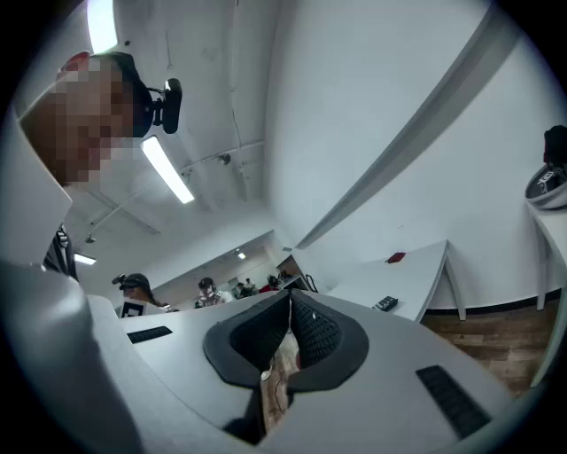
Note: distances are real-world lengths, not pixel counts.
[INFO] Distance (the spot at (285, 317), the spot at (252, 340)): 0.035 meters.
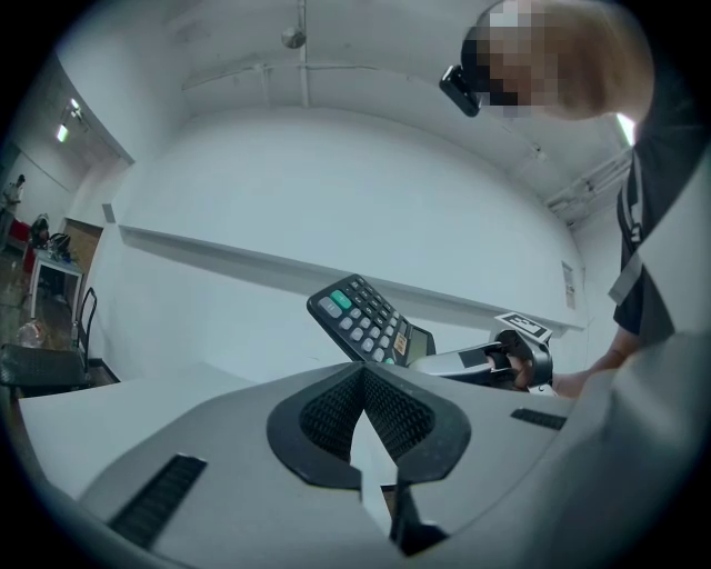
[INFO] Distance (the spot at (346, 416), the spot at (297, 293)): 0.750 meters.
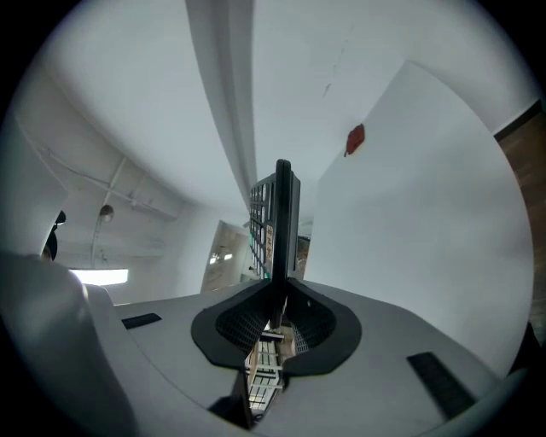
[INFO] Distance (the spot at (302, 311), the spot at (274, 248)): 0.051 meters.
